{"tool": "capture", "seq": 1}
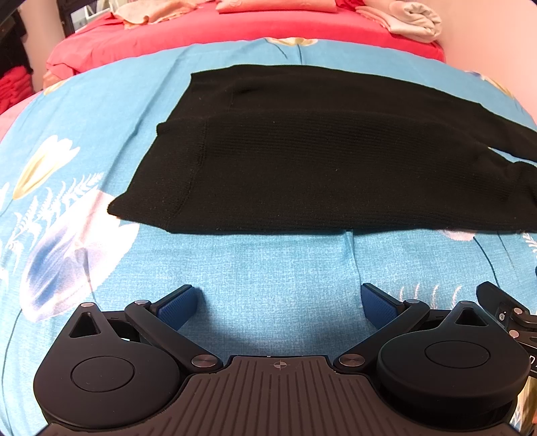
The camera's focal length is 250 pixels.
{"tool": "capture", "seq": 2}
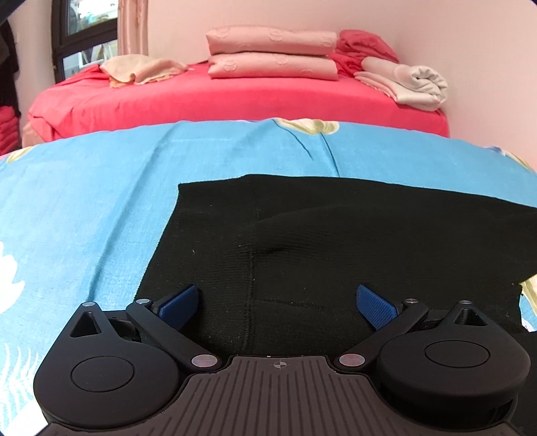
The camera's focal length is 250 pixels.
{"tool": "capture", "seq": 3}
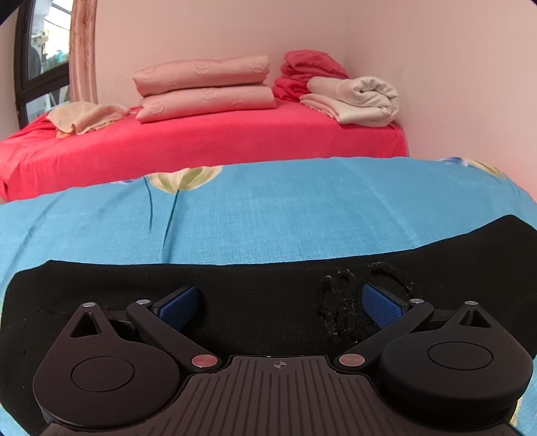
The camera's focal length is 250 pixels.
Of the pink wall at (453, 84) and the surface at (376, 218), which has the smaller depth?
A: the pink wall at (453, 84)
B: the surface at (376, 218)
B: the surface at (376, 218)

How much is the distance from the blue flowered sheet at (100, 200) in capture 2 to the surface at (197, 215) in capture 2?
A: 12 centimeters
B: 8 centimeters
A: 12 centimeters

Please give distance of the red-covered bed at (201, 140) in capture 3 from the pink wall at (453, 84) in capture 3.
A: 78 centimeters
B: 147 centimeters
A: 78 centimeters

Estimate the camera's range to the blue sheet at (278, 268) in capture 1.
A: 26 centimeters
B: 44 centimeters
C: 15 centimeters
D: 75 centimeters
C: 15 centimeters

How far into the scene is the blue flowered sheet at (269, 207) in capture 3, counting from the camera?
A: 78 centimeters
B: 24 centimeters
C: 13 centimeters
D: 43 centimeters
B: 24 centimeters

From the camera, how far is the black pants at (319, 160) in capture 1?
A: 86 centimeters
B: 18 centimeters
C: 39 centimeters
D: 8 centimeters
B: 18 centimeters

